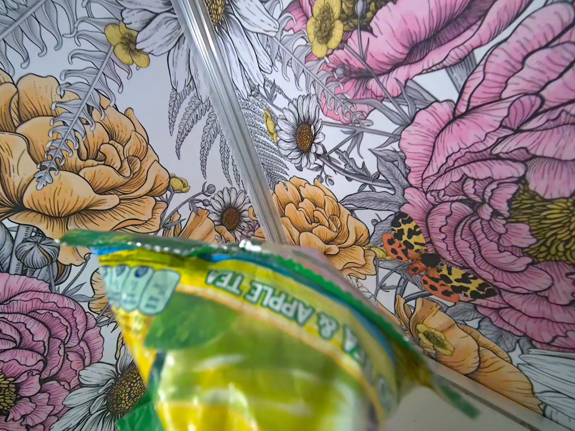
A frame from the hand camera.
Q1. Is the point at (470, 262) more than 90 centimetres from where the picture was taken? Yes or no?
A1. No.

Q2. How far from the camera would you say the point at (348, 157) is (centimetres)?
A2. 40.9 centimetres.

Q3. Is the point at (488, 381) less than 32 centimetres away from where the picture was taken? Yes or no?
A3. No.

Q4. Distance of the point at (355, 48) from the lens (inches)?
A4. 12.8 inches.

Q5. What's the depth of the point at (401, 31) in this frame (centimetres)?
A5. 28.9 centimetres.

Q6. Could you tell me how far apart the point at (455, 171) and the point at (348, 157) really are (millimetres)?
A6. 142 millimetres.

